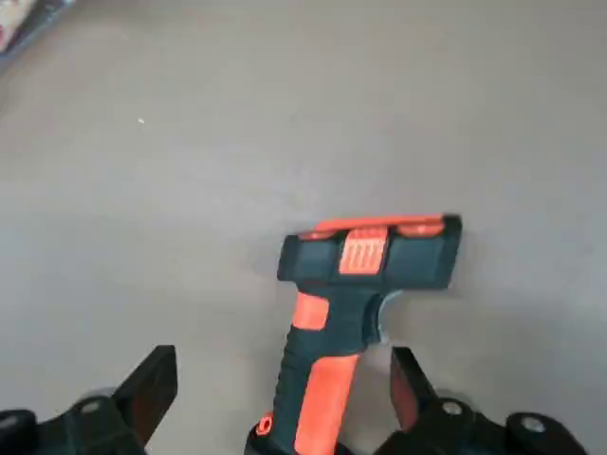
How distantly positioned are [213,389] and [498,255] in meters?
0.23

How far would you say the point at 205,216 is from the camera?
28.5 centimetres

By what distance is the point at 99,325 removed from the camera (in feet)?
0.98

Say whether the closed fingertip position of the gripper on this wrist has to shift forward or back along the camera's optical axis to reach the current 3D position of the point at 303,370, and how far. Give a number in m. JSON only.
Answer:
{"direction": "forward", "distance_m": 0.055}

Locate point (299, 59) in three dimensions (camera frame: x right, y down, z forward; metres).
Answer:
(-0.004, -0.132, 0.278)

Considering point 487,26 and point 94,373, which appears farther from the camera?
point 94,373

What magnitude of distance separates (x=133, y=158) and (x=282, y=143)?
0.13 metres

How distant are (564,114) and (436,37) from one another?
3.97 inches

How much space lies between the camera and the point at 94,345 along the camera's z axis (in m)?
0.30

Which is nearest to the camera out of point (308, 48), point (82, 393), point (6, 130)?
point (308, 48)

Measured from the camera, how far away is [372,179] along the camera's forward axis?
26.3cm

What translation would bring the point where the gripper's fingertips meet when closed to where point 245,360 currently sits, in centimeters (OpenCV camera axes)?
(-3.6, 4.5, 11.8)

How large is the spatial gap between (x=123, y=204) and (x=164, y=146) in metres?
0.06

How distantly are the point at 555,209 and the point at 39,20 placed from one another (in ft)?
1.43

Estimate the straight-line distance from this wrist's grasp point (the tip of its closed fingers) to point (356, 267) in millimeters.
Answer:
64

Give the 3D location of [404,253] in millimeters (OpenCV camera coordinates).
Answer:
(51, 11, 189)

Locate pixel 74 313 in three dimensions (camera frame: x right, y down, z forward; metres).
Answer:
(-0.191, 0.067, 0.303)

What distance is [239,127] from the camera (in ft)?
0.93

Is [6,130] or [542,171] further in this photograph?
[6,130]

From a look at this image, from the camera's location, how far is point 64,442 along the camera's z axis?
0.09 m

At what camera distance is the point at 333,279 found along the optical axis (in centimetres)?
20.4

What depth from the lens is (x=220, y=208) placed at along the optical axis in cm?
28.4

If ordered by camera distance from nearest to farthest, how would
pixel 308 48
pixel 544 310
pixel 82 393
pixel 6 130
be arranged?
pixel 544 310
pixel 308 48
pixel 82 393
pixel 6 130

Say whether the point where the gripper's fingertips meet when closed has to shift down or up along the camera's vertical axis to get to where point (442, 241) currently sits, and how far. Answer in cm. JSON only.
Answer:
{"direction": "up", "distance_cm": 4.6}

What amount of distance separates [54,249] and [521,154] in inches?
14.56

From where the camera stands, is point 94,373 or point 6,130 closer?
point 94,373

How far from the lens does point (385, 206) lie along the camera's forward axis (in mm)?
260
